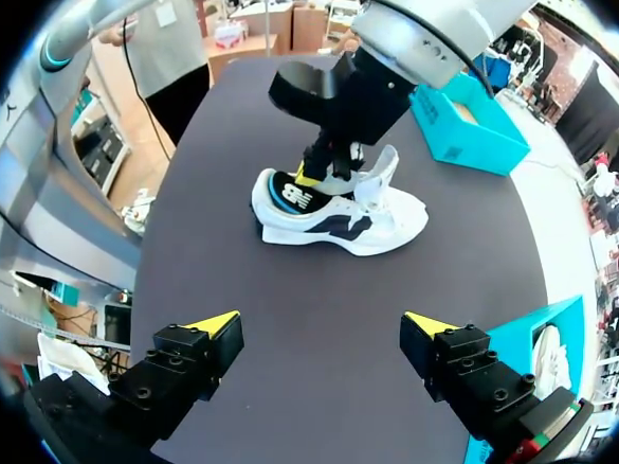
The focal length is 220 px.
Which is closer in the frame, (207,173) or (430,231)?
(430,231)

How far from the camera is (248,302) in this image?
1.078 feet

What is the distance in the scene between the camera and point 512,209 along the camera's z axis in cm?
42.4

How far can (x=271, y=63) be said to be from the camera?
26.30 inches

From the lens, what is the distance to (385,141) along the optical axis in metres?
0.485

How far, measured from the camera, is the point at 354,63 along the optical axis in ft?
0.459

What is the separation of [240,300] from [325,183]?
218 millimetres

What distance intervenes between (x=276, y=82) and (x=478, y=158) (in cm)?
54.3

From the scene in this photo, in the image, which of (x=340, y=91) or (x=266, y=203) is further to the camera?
(x=266, y=203)

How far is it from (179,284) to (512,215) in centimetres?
79.1

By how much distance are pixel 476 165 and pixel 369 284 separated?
1.487ft

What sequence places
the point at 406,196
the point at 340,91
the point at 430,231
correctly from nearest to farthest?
1. the point at 340,91
2. the point at 406,196
3. the point at 430,231

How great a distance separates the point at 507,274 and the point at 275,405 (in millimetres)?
533

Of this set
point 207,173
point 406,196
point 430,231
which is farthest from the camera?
point 207,173

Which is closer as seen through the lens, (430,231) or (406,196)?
(406,196)

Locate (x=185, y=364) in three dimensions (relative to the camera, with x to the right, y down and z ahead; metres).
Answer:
(-0.042, 0.043, 0.056)

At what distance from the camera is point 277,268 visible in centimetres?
35.3

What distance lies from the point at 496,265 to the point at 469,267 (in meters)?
0.093

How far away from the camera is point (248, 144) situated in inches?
18.39

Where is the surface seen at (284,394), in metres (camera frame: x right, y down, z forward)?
(-0.042, 0.243, 0.269)

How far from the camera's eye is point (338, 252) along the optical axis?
36.6 centimetres

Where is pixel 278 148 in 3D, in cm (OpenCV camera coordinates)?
(-6.8, -18.1, 46.2)

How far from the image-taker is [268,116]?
512 millimetres
